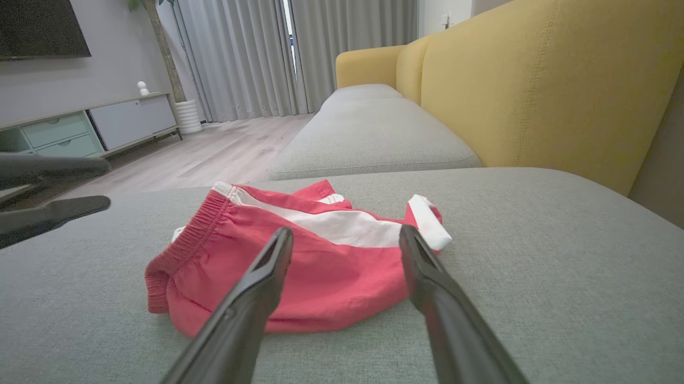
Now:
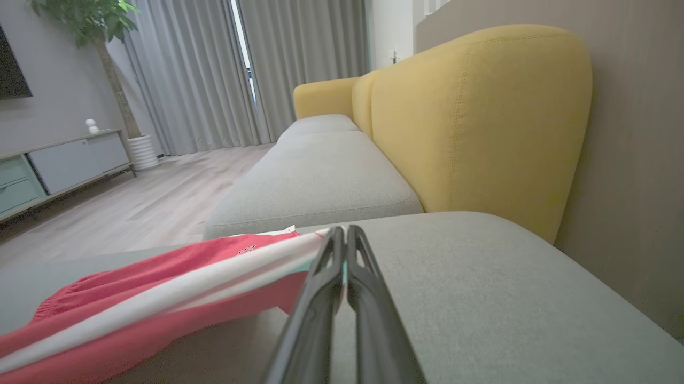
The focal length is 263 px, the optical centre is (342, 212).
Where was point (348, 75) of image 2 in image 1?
[392, 44]
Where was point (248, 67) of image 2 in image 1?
[290, 34]
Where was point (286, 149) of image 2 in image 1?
[336, 111]
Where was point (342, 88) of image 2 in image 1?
[386, 56]
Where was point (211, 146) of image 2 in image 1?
[251, 114]
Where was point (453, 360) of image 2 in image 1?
[553, 270]
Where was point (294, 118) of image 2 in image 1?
[333, 88]
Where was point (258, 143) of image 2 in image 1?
[296, 113]
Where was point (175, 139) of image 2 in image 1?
[217, 106]
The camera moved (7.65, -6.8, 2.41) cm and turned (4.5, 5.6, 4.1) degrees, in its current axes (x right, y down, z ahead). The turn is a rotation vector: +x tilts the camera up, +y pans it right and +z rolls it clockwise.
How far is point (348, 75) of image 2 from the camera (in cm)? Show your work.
Same point in image 1: (392, 44)
Lens distortion: small
With the camera's turn undone = (392, 44) rotated by (-4.5, -5.6, -4.1) degrees = (353, 71)
Disparity in x = 353 - 348 = 5 px, too small to triangulate
Depth by eye ≈ 339.9 cm
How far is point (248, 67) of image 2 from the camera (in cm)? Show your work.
Same point in image 1: (290, 34)
Lens distortion: small
With the camera's turn undone = (290, 34) rotated by (-4.5, -5.6, -4.1) degrees = (254, 63)
Disparity in x = 254 - 248 = 6 px, too small to triangulate
Depth by eye ≈ 333.7 cm
